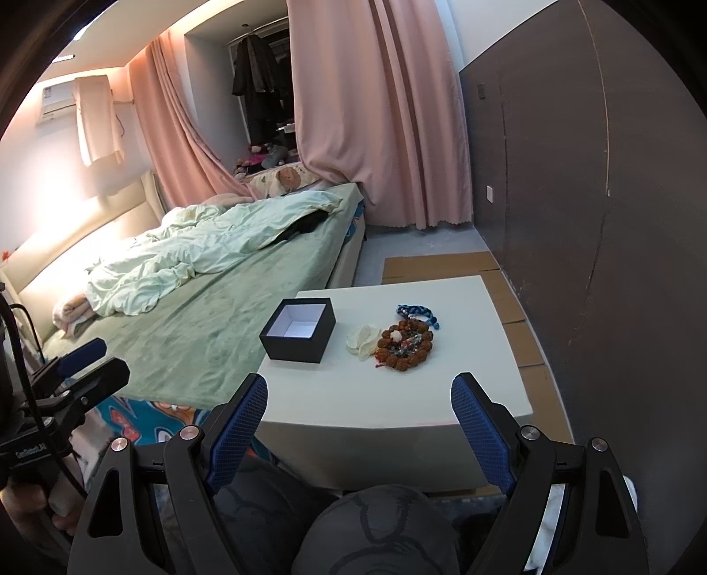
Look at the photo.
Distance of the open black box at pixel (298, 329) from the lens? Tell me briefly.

It's about 54.6 cm away.

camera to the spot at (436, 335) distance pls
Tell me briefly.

It's about 46.3 cm away.

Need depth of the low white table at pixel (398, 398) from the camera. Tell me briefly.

It's roughly 37.4 cm from the lens.

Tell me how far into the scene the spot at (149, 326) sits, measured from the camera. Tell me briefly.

Close to 70.0 cm.

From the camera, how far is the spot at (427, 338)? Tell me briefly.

Maybe 43.0 cm.

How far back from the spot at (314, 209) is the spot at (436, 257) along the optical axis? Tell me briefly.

53.9 cm behind.

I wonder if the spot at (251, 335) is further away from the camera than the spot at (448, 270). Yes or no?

No.

